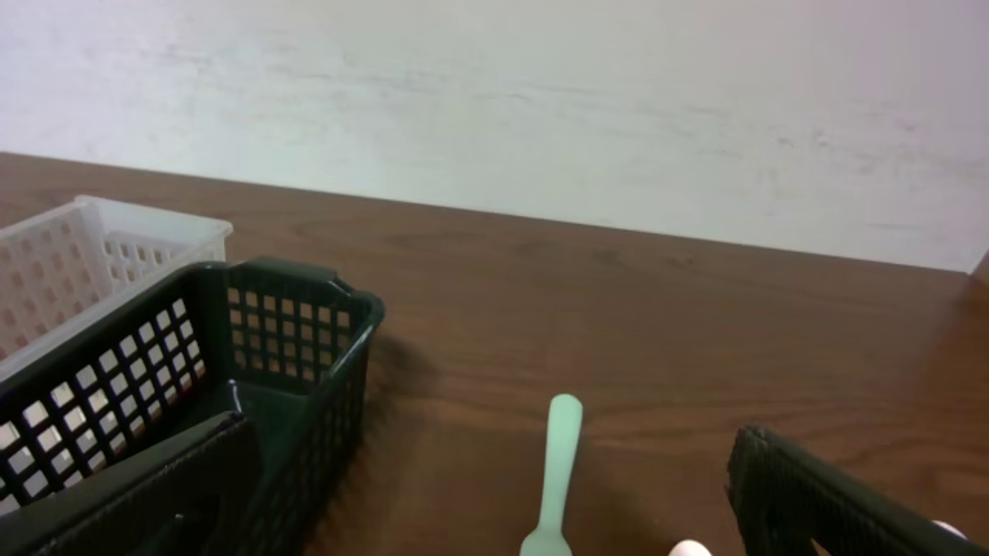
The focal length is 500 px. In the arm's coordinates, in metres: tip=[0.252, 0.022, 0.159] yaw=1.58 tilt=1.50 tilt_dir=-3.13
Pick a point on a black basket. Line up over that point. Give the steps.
Black basket: pixel (294, 334)
Where the gripper would land: below the image
Gap right in the image ~ -0.125 m
Gap up in the image ~ 0.201 m
Image right, in the arm's axes = (cos(yaw), sin(yaw)) = (cos(1.58), sin(1.58)) = (-0.009, 1.000)
Image up, in the arm's axes = (-sin(yaw), cos(yaw)) = (-1.000, -0.009)
Move = gap right * image right + gap up * image up = -0.125 * (-0.009, 1.000) + 0.201 * (-1.000, -0.009) = (-0.200, -0.127) m
Target = tip + move = (0.252, 0.022) + (-0.200, -0.127) = (0.052, -0.105) m
Distance to move = sqrt((-0.200)**2 + (-0.127)**2) = 0.237 m
Lined up before the move (within 0.02 m)? 0.237 >= 0.02, so no
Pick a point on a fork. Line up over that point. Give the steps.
Fork: pixel (558, 454)
Where the gripper would land: below the image
Gap right in the image ~ 0.048 m
Gap up in the image ~ 0.153 m
Image right, in the arm's axes = (cos(yaw), sin(yaw)) = (cos(1.58), sin(1.58)) = (-0.009, 1.000)
Image up, in the arm's axes = (-sin(yaw), cos(yaw)) = (-1.000, -0.009)
Move = gap right * image right + gap up * image up = 0.048 * (-0.009, 1.000) + 0.153 * (-1.000, -0.009) = (-0.153, 0.047) m
Target = tip + move = (0.252, 0.022) + (-0.153, 0.047) = (0.099, 0.069) m
Distance to move = sqrt((-0.153)**2 + 0.047**2) = 0.160 m
Lined up before the move (within 0.02 m)? 0.160 >= 0.02, so no
